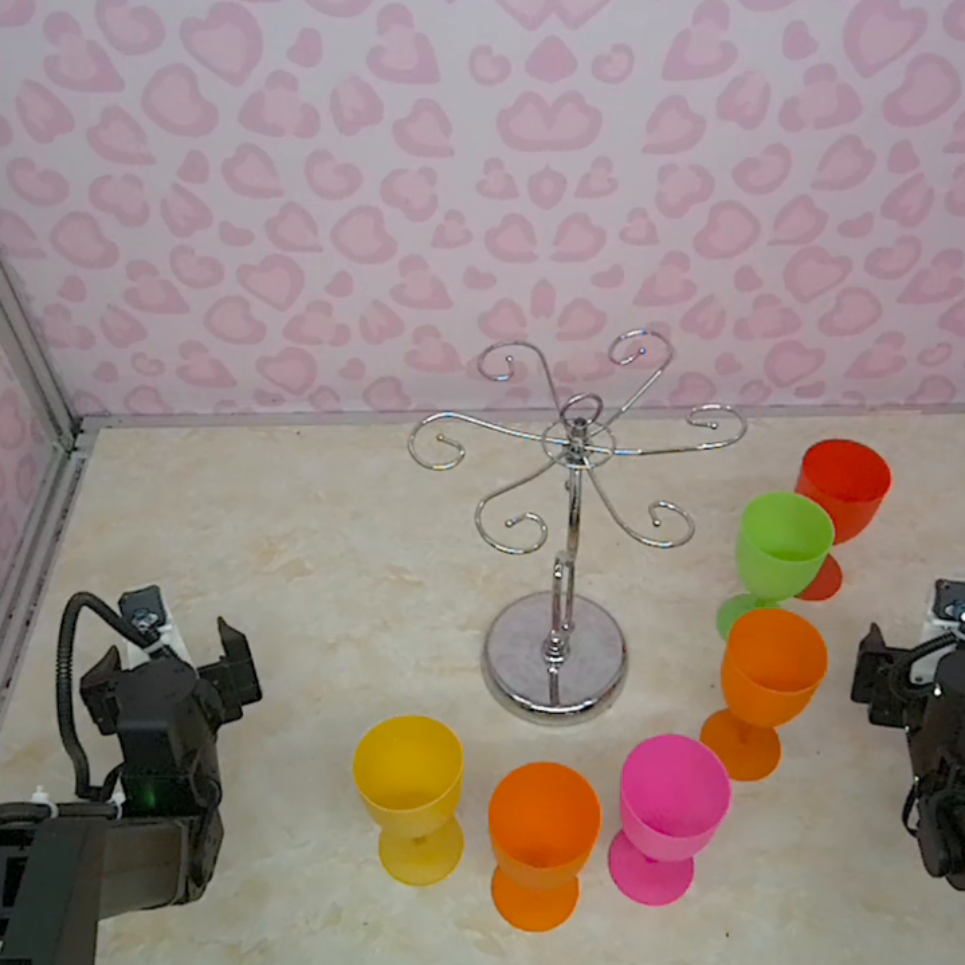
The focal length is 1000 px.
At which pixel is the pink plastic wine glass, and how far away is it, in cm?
(674, 800), 78.5 cm
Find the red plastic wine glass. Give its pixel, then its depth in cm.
(851, 478), 95.7 cm
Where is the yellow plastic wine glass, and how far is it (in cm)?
(411, 772), 82.6 cm
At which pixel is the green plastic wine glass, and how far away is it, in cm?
(787, 540), 96.8 cm
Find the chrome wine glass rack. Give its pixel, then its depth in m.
(559, 655), 0.998 m
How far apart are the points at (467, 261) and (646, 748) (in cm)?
57.3
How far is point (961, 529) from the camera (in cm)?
112.4
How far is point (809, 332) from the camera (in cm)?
117.8
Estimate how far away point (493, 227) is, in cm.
106.6
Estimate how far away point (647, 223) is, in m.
1.070
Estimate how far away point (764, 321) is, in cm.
116.1
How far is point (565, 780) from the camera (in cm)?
75.9
